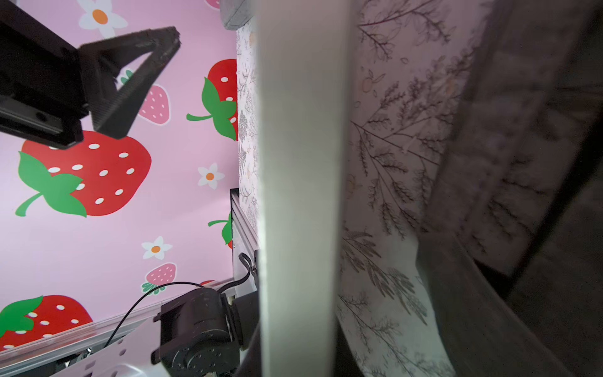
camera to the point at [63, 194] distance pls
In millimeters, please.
396 mm
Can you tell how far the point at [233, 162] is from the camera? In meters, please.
0.535 m
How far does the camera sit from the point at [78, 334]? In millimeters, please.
478 mm
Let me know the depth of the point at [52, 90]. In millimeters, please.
124 mm
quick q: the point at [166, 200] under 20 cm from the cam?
no
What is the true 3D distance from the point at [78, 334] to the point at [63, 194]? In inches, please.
12.3 in
